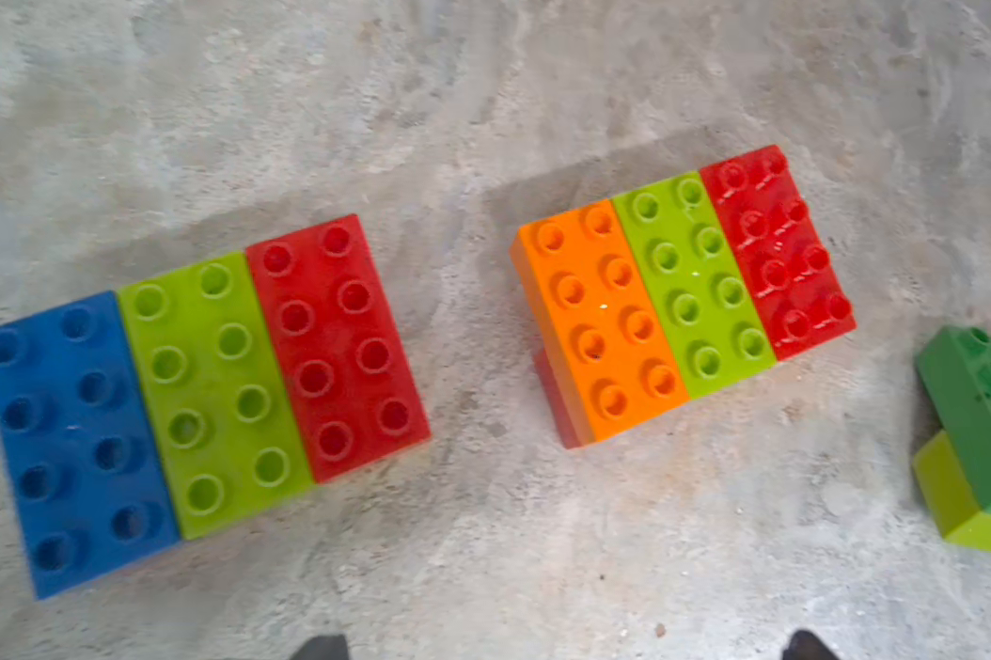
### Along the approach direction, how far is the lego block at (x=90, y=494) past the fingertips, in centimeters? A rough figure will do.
5 cm.

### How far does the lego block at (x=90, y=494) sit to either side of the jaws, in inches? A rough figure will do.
Left: 4 in.

